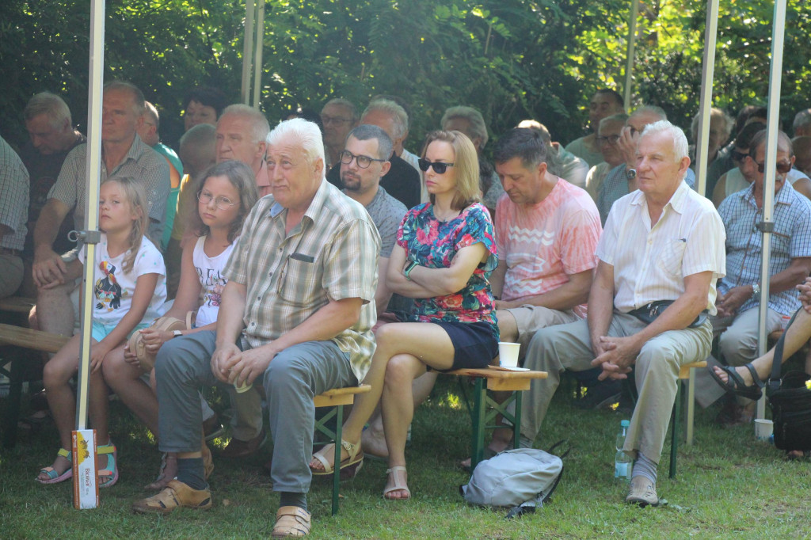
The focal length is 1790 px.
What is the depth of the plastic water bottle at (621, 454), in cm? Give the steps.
Opposite edges: (624, 419), (622, 479)
True size parallel to the image plane ~ 26.8 cm
Size in the image = sqrt((624 - 622)**2 + (479 - 419)**2) = 60 px
Depth = focal length * true size / size in the image = 1790 * 26.8 / 60 = 799.5 cm
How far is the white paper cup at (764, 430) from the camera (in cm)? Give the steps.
Opposite edges: (764, 418), (764, 441)
True size parallel to the image plane ~ 11.9 cm
Size in the image = 441 - 418 = 23 px
Depth = focal length * true size / size in the image = 1790 * 11.9 / 23 = 926.1 cm
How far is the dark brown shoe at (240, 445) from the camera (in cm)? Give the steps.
Opposite edges: (222, 452), (263, 442)
True size parallel to the image plane ~ 19.3 cm
Size in the image = sqrt((263 - 222)**2 + (452 - 442)**2) = 42 px
Depth = focal length * true size / size in the image = 1790 * 19.3 / 42 = 822.5 cm
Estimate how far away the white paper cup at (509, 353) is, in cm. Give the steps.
Opposite edges: (509, 342), (509, 368)
True size parallel to the image plane ~ 11.4 cm
Size in the image = 368 - 342 = 26 px
Depth = focal length * true size / size in the image = 1790 * 11.4 / 26 = 784.8 cm
